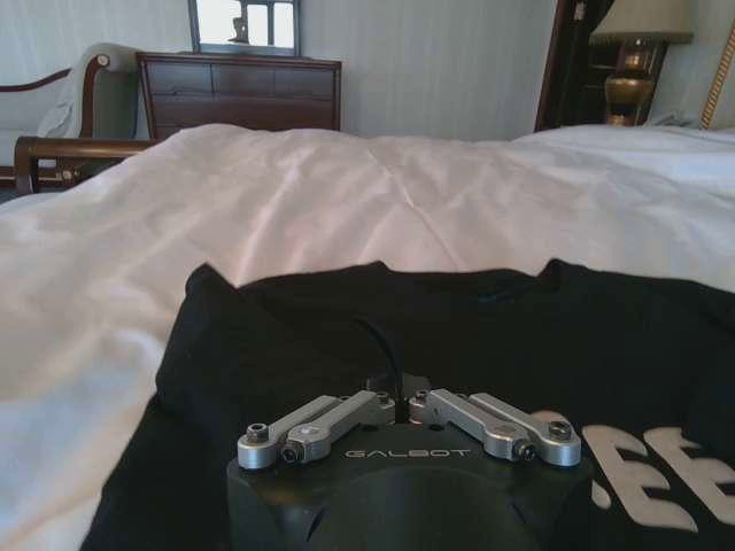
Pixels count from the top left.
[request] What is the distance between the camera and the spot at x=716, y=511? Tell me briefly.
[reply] Somewhere near 0.203m.
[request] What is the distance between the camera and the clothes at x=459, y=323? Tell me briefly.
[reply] Somewhere near 0.324m.
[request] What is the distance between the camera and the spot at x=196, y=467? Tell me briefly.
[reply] Somewhere near 0.204m.
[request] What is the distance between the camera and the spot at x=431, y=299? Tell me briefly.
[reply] Somewhere near 0.354m.
